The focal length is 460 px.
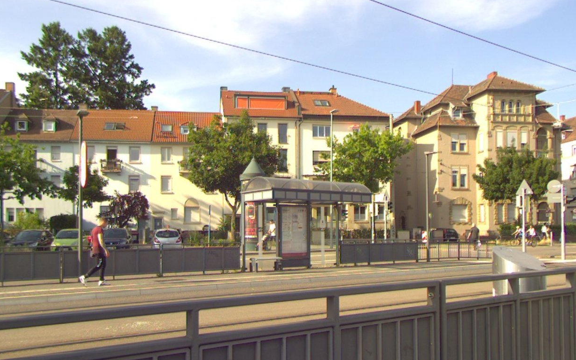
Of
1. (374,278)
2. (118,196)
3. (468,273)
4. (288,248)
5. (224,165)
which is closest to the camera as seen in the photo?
(468,273)

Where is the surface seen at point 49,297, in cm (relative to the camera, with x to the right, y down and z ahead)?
(-500, 236, 911)

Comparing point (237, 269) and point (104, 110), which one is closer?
point (237, 269)

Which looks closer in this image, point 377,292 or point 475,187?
point 377,292

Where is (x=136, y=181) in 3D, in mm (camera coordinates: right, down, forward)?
(-15755, 96, 46831)

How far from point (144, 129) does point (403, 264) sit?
125 feet

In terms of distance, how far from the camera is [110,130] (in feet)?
154

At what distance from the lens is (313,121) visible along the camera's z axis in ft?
168

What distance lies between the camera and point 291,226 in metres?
16.6

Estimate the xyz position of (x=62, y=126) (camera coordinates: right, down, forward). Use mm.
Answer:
(-23487, -5396, 46680)

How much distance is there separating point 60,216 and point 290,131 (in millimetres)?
24555

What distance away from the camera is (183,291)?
10.5 metres

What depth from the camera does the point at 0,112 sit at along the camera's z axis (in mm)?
46664

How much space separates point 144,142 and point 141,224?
1034cm

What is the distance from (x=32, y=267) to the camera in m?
11.5

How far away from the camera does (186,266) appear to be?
1407 centimetres

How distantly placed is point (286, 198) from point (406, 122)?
4582 cm

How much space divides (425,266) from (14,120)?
44833mm

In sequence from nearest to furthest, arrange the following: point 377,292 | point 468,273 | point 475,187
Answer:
point 468,273, point 377,292, point 475,187

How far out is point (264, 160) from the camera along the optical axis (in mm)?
39019

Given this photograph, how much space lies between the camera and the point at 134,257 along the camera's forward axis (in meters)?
13.2

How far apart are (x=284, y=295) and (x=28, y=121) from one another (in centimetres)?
4607

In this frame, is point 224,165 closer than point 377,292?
No
